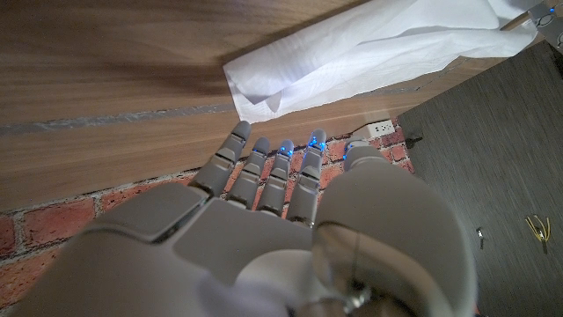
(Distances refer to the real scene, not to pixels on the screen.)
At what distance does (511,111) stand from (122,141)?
1985mm

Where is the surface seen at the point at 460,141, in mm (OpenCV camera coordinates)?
(1359, -173, 1514)

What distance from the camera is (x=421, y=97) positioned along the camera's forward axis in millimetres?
569

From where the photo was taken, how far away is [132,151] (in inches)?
10.63

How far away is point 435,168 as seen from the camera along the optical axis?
66.31 inches

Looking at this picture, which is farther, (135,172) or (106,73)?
(135,172)

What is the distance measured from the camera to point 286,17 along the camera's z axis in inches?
5.78

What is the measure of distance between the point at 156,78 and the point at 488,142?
197.9cm

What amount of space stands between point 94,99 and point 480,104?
1993mm

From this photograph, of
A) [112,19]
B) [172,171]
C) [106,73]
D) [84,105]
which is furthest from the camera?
[172,171]

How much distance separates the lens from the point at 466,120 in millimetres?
1457

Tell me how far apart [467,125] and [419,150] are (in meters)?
0.370

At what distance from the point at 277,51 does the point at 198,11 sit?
0.068 m

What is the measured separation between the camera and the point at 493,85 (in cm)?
131.6

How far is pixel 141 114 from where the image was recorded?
199mm

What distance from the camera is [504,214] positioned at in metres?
1.387

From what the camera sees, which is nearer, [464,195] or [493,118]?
[493,118]

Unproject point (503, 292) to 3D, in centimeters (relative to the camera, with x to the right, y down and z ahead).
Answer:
(165.1, 88.8, 147.8)

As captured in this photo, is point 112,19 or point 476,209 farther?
point 476,209

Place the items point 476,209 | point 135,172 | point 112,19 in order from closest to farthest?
point 112,19 → point 135,172 → point 476,209

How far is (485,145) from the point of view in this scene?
1.404m

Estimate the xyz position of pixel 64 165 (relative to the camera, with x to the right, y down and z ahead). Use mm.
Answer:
(-275, 1, 244)

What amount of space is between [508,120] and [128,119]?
1.979 meters
